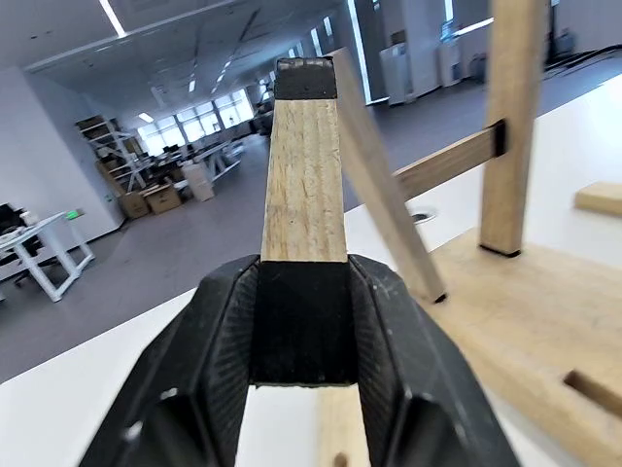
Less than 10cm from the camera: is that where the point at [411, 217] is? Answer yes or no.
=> No.
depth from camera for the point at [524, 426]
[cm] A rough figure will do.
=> 19cm.
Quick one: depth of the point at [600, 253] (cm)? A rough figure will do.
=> 28cm.
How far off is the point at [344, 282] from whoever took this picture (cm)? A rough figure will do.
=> 9cm.
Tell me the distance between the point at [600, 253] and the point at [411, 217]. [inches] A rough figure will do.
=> 8in.
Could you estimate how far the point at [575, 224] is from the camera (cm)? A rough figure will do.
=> 33cm.
